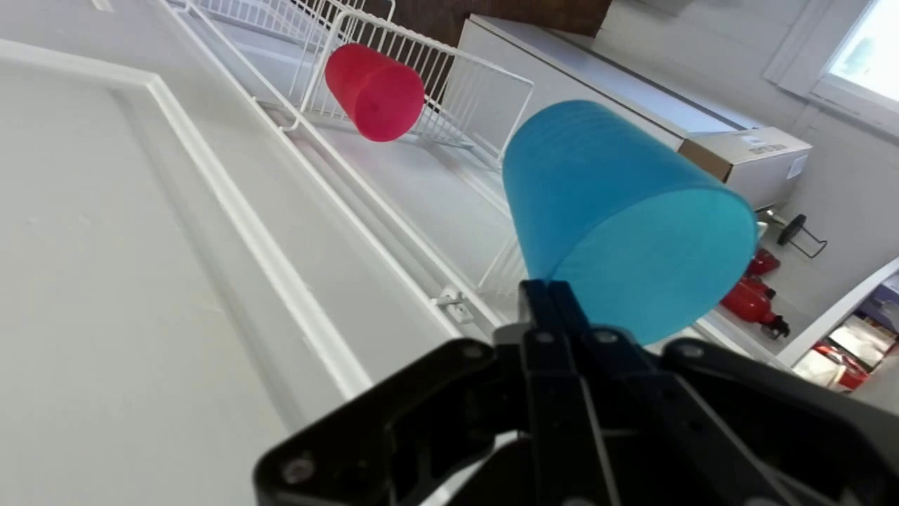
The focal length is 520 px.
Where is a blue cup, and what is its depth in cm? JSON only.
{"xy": [635, 229], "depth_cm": 15.3}
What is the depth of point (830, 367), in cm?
72.8
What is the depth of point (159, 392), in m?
0.211
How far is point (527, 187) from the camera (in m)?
0.182
